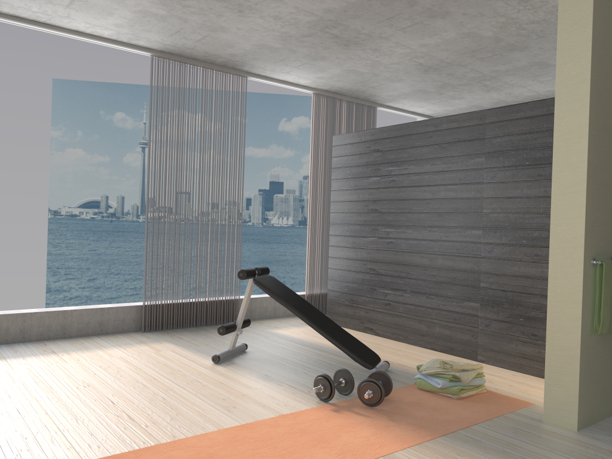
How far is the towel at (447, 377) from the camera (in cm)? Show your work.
Edge pixels: (416, 368), (482, 374)
True span ≈ 46.3 cm
Span in pixels = √((482 − 416)² + (374 − 368)²) = 66 px
Focal length ≈ 530 px
Distance from the camera = focal length × true span / span in pixels = 530 × 46.3 / 66 = 371.8 cm
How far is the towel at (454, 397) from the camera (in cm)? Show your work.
Edge pixels: (417, 388), (486, 387)
True span ≈ 47.9 cm
Span in pixels = √((486 − 417)² + (388 − 387)²) = 69 px
Distance from the camera = focal length × true span / span in pixels = 530 × 47.9 / 69 = 367.9 cm
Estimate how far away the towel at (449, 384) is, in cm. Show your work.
Edge pixels: (414, 378), (484, 382)
True span ≈ 49.2 cm
Span in pixels = √((484 − 414)² + (382 − 378)²) = 70 px
Distance from the camera = focal length × true span / span in pixels = 530 × 49.2 / 70 = 372.5 cm
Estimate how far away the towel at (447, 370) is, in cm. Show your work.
Edge pixels: (417, 366), (482, 373)
True span ≈ 45.5 cm
Span in pixels = √((482 − 417)² + (373 − 366)²) = 65 px
Distance from the camera = focal length × true span / span in pixels = 530 × 45.5 / 65 = 371.0 cm
